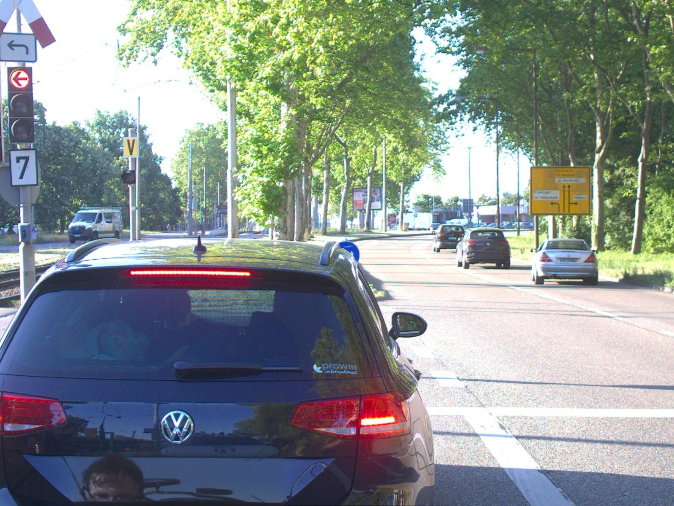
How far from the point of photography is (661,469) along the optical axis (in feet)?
30.3

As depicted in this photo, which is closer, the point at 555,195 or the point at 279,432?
the point at 279,432

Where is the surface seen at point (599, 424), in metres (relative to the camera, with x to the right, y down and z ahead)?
(2.05, 1.33, 11.29)

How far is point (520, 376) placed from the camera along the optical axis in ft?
48.2

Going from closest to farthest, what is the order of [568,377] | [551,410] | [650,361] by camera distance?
[551,410] < [568,377] < [650,361]

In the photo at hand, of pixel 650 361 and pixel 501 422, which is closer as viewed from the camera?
pixel 501 422

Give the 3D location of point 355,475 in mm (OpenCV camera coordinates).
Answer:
(61, 739, 4839)

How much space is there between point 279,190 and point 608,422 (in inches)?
1167

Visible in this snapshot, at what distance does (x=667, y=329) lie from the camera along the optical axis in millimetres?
22168

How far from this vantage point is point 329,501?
4.71 m

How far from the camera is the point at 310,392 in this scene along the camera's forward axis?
4.77m

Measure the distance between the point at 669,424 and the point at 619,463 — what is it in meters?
1.98

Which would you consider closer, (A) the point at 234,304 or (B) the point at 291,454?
(B) the point at 291,454

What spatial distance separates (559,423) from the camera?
11.3m

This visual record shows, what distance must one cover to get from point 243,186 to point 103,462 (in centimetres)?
3831

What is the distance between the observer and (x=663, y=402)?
41.8 ft

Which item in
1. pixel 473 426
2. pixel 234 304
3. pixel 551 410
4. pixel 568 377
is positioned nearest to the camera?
pixel 234 304

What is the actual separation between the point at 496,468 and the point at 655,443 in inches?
70.1

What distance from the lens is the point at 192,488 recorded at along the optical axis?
4.74 metres

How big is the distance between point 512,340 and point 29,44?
7.71m

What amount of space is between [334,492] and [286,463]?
0.19 m

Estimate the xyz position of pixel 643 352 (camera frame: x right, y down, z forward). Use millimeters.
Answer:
(3803, 1226, 17980)

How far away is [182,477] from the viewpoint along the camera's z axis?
15.6ft
